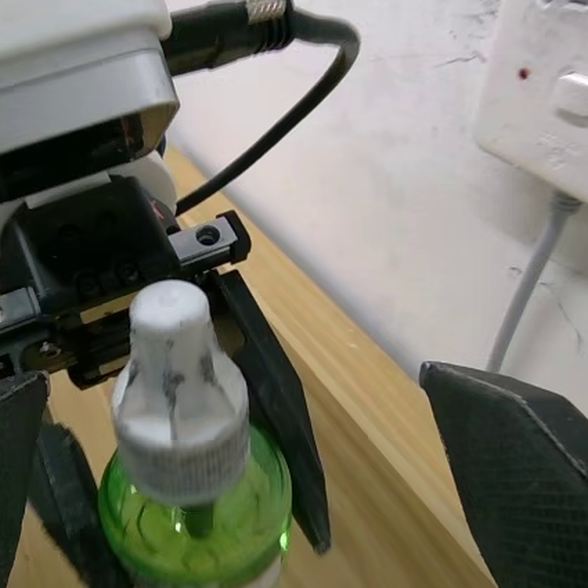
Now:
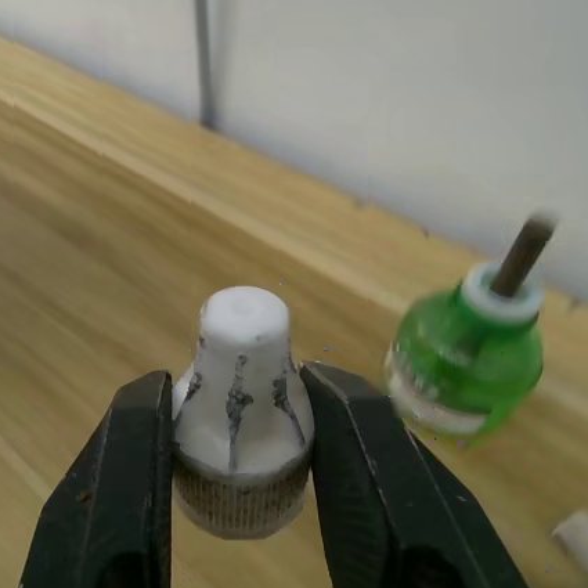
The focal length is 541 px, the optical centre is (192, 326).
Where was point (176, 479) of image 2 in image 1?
on the gripper
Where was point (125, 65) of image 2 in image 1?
[395, 327]
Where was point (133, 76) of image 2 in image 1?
[400, 338]
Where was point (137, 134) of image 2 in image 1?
[398, 426]
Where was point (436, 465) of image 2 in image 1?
on the gripper
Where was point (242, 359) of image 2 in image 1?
moved
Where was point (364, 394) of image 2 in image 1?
on the gripper
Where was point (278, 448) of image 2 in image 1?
moved
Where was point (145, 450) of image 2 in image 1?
on the gripper
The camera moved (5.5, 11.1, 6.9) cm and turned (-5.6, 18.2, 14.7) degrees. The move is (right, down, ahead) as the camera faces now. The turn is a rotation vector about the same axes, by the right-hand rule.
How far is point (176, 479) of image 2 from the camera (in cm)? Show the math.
Same point in image 1: it moves with the camera, so can't triangulate
Depth by eye ≈ 9.1 cm
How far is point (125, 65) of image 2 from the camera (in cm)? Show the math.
Same point in image 1: (395, 327)
Lens distortion: small
With the camera's turn undone = (395, 327) rotated by (5.6, -18.2, -14.7) degrees = (204, 248)
Disparity in y = 248 − 65 = 183 px
Pixels from centre = 248 − 326 = -78 px
Depth = (focal length × move down − pixels from centre × move ahead) / disparity = (541 × 11.1 − (-78) × 6.9) / 183 = (6005.1 − (-538.2)) / 183 = 6543.3 / 183 = 35.8 cm
